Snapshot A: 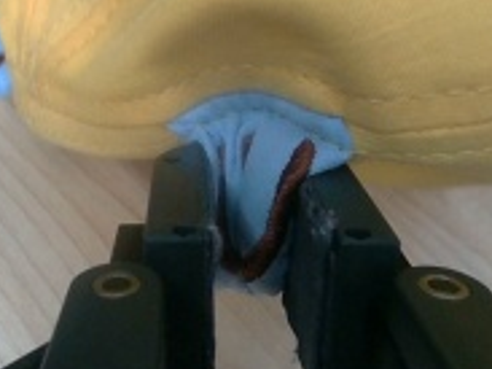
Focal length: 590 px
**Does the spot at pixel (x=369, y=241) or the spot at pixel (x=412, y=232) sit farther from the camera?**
The spot at pixel (x=412, y=232)

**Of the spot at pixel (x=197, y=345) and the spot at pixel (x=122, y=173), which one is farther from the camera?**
The spot at pixel (x=122, y=173)

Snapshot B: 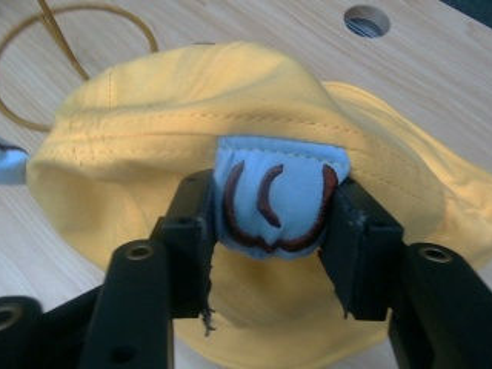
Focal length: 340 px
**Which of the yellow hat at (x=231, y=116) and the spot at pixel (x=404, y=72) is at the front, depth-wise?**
The yellow hat at (x=231, y=116)

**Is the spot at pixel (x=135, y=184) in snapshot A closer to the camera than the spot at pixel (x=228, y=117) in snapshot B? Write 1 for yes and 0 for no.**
0

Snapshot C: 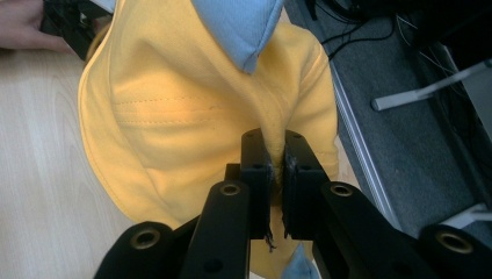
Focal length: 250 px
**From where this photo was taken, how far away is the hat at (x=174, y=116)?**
12.5 cm

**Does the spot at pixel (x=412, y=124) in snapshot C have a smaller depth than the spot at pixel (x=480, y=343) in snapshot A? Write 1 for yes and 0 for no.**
0

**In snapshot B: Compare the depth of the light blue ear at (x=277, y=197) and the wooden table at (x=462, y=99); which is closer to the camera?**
The light blue ear

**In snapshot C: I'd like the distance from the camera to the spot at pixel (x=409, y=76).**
151.9 cm

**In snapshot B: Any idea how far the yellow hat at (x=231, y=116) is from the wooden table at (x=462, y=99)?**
31.6 cm

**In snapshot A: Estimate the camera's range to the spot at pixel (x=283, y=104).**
9.2 cm

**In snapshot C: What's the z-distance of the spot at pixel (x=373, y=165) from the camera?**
126.8 cm

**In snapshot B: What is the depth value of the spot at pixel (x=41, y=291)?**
23.1 cm

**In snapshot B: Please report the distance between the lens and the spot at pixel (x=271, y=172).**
9.2 cm

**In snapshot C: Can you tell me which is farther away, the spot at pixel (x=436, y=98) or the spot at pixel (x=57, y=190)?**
The spot at pixel (x=436, y=98)

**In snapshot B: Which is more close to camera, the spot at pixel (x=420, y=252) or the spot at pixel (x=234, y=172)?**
The spot at pixel (x=420, y=252)

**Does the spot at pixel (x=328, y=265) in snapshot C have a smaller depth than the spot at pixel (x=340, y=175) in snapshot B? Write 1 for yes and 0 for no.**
1

